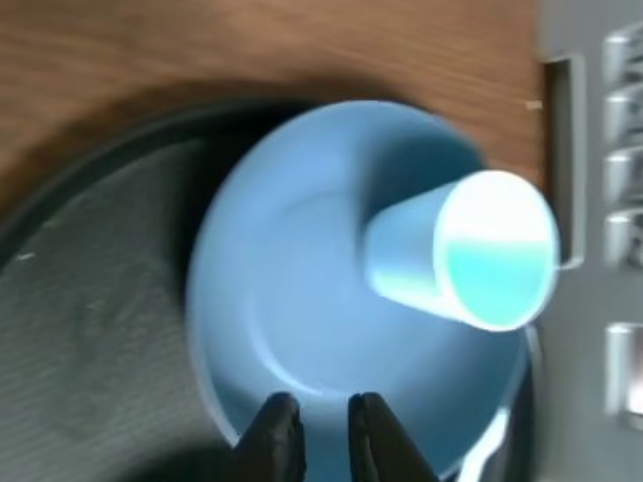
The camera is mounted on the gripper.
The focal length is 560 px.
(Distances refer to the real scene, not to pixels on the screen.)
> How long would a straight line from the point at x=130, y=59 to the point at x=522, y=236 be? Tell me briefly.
The distance is about 22.0cm.
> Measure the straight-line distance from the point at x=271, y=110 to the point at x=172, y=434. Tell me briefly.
Best guess: 17.2cm.
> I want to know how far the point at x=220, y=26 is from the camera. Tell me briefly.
It's roughly 30.3cm from the lens.
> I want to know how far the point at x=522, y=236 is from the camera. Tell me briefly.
Somewhere near 29.2cm.
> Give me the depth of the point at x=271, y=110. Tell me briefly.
29.5cm, roughly.
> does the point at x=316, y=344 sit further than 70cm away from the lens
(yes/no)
No.
